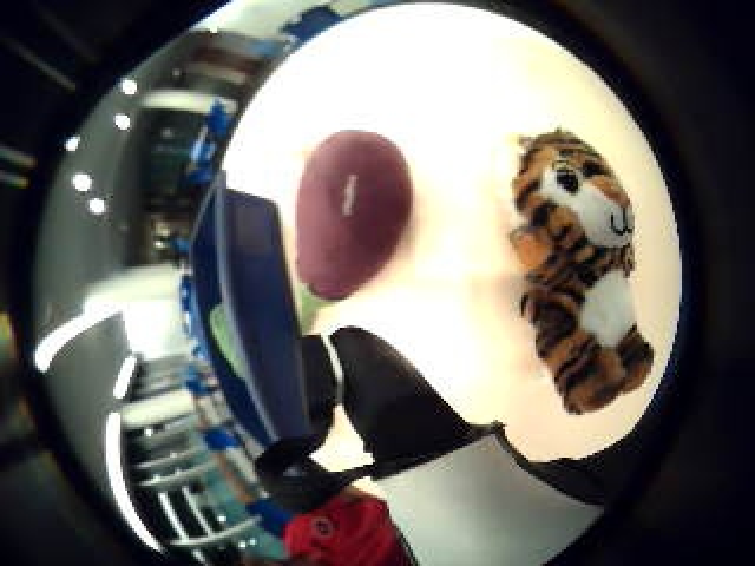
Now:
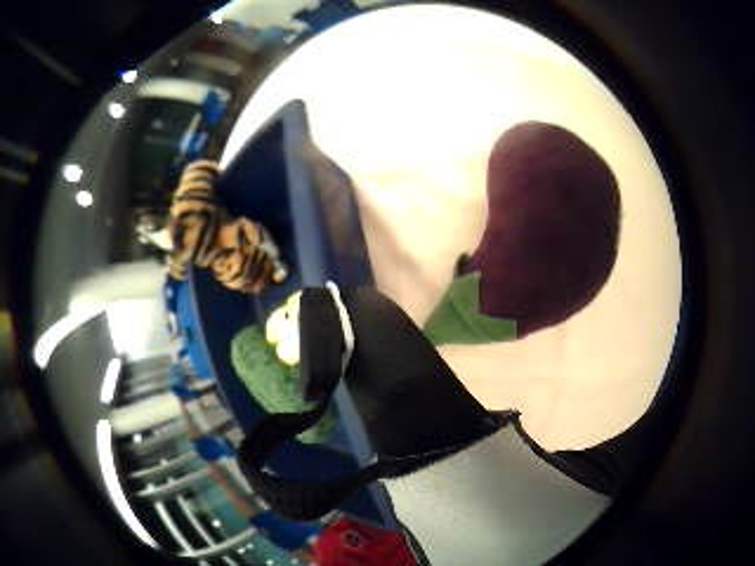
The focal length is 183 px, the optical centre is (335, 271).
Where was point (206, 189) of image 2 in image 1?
moved
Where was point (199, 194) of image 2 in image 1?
moved
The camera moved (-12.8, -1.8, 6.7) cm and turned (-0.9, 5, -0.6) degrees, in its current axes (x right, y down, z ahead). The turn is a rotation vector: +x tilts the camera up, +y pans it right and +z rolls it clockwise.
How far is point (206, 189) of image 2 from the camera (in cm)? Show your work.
Same point in image 1: it moved, so can't triangulate
Estimated depth ≈ 14.3 cm
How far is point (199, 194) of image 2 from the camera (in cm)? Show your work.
Same point in image 1: it moved, so can't triangulate
Estimated depth ≈ 13.6 cm
